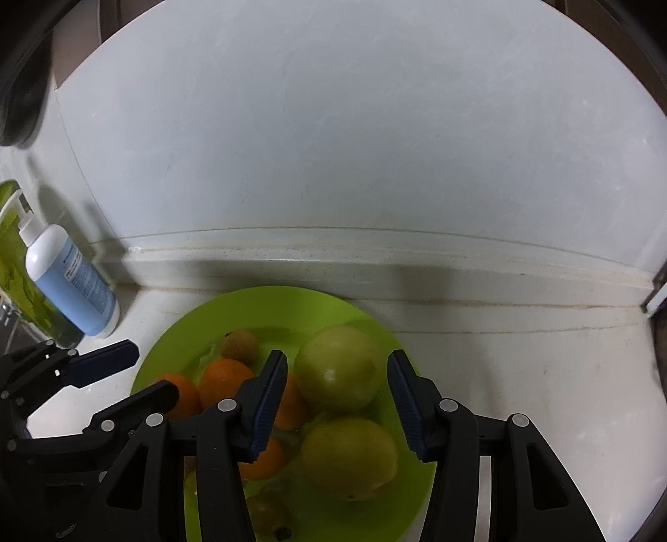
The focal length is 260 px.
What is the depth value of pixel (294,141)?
124 millimeters
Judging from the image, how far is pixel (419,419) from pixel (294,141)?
142 millimeters
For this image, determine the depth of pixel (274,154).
131 millimeters
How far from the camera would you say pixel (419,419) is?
70 millimeters
